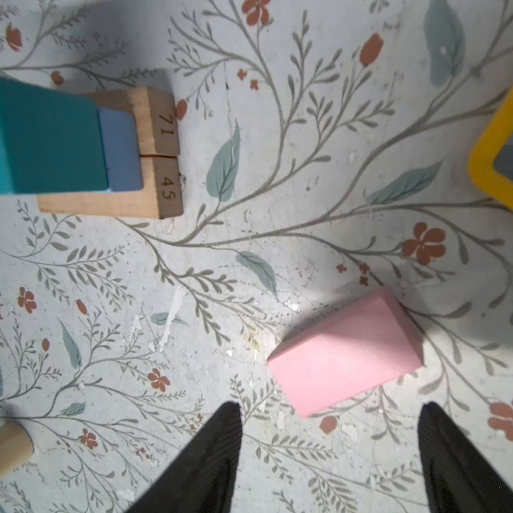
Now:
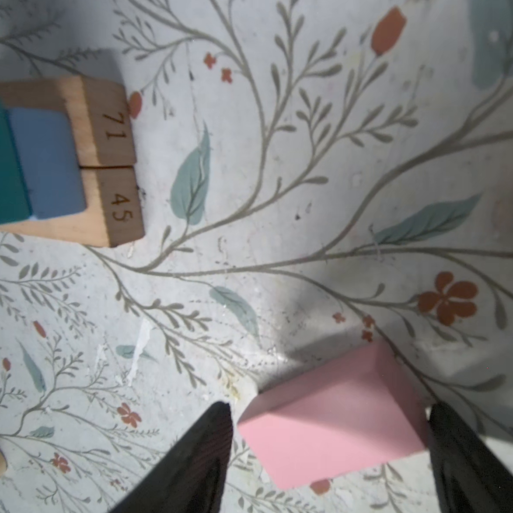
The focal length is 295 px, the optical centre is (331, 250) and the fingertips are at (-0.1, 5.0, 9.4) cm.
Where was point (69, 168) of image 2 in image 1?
[133, 155]
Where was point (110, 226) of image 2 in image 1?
[160, 202]
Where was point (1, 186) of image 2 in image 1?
[90, 164]
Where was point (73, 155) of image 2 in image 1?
[136, 146]
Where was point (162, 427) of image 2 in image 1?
[189, 387]
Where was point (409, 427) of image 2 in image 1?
[409, 346]
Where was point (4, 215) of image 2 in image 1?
[91, 185]
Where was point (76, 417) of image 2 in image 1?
[108, 389]
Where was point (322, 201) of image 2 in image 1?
[327, 174]
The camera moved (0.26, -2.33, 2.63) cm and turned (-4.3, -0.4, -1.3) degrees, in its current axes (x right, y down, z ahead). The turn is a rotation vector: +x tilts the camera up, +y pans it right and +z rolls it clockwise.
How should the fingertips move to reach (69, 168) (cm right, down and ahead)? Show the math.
Same point in image 1: (133, 155)
Lens distortion: small
Corrected for the turn = (133, 155) rotated by (4.3, 0.4, 1.3) degrees = (133, 126)
Disparity in x = 133 - 69 = 64 px
Pixels from centre = 133 - 331 = -198 px
Depth = (focal length * move right - pixels from centre * move ahead) / disparity = (295 * 0.26 - (-198) * 2.63) / 64 = (76.7 - (-520.74)) / 64 = 597.44 / 64 = 9.3 cm
Right of the camera = (x - centre x) * depth / focal length = (69 - 331) * 9.3 / 295 = -8.3 cm
Down from the camera = (y - centre y) * depth / focal length = (168 - 250) * 9.3 / 295 = -2.6 cm
Offset = (right, down, depth) - fingertips = (-8.3, -2.6, 9.3) - (-0.1, 5.0, 9.4) = (-8.2, -7.6, -0.1) cm
Between the fingers? no
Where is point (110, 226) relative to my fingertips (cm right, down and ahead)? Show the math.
Same point in image 1: (160, 202)
Lens distortion: small
Corrected for the turn = (160, 202) rotated by (4.3, 0.4, 1.3) degrees = (161, 175)
Disparity in x = 161 - 110 = 51 px
Pixels from centre = 161 - 331 = -170 px
Depth = (focal length * move right - pixels from centre * move ahead) / disparity = (295 * 0.26 - (-170) * 2.63) / 51 = (76.7 - (-447.1)) / 51 = 523.8 / 51 = 10.3 cm
Right of the camera = (x - centre x) * depth / focal length = (110 - 331) * 10.3 / 295 = -7.7 cm
Down from the camera = (y - centre y) * depth / focal length = (226 - 250) * 10.3 / 295 = -0.8 cm
Offset = (right, down, depth) - fingertips = (-7.7, -0.8, 10.3) - (-0.1, 5.0, 9.4) = (-7.6, -5.8, 0.9) cm
Between the fingers? no
